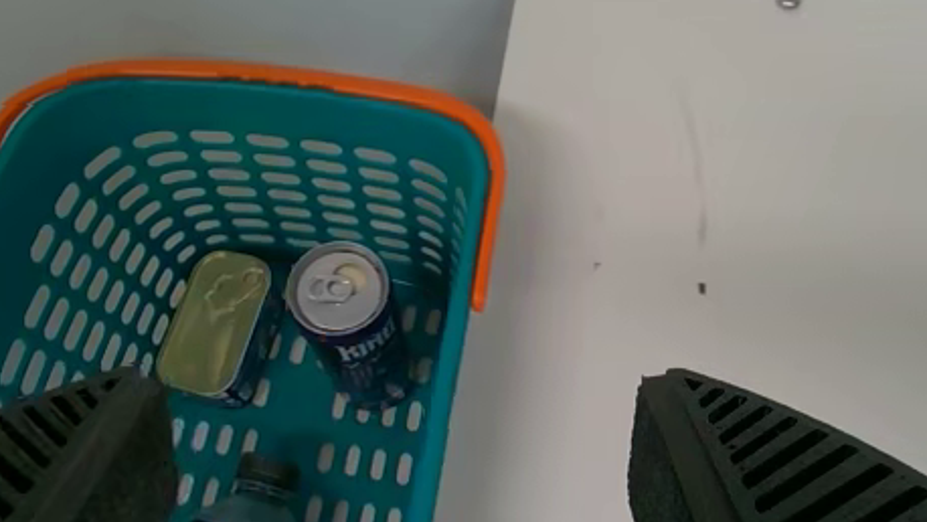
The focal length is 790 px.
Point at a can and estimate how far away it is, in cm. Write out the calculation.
Pixel: (341, 286)
Edges: (317, 348), (394, 302)
Size in the image = √((394 - 317)² + (348 - 302)²) = 90 px
Physical size ≈ 4.7 cm
Distance = focal length · physical size / size in the image = 790 · 4.7 / 90 = 41.3 cm
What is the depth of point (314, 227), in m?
0.555
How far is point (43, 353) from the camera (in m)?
0.448
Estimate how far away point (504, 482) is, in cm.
39.2
